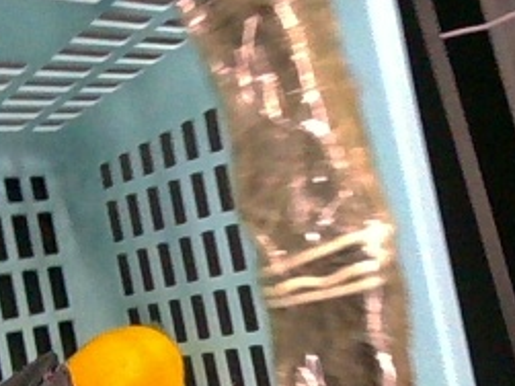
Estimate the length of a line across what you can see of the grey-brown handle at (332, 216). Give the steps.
Physical size ~ 1.6 cm
Endpoints: (252, 235), (386, 204)
Apparent size = sqrt((386 - 252)**2 + (235 - 204)**2) = 138 px
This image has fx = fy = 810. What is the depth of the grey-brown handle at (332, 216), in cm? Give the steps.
Depth = focal length * physical size / apparent size = 810 * 1.6 / 138 = 9.4 cm
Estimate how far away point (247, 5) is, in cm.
9.5
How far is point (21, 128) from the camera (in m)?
0.374
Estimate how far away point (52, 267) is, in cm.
39.8
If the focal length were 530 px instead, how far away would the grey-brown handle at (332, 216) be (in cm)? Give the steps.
Depth = focal length * physical size / apparent size = 530 * 1.6 / 138 = 6.1 cm
